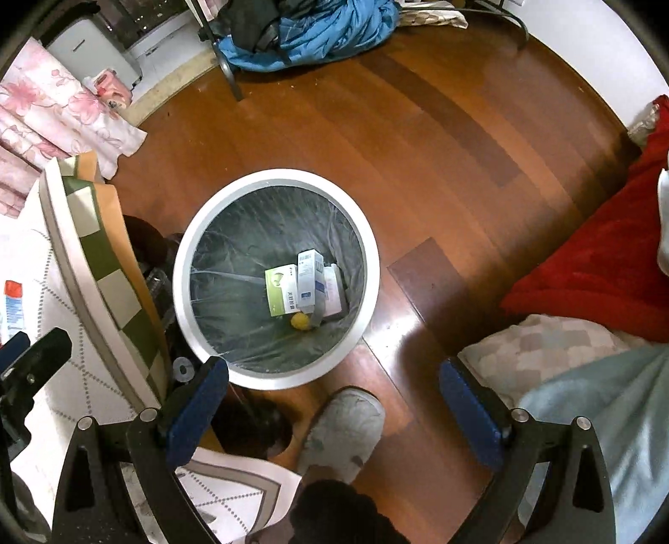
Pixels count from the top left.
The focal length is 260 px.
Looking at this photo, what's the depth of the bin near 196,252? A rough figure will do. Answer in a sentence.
In camera coordinates, the bin near 196,252 has a depth of 30cm.

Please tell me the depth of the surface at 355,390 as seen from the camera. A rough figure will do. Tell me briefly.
The depth at the surface at 355,390 is 47cm.

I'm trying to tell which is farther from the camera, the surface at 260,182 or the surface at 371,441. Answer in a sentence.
Between the surface at 260,182 and the surface at 371,441, the greater distance from the camera belongs to the surface at 371,441.

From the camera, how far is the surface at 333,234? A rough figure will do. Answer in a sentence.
The distance between the lens and the surface at 333,234 is 37cm.

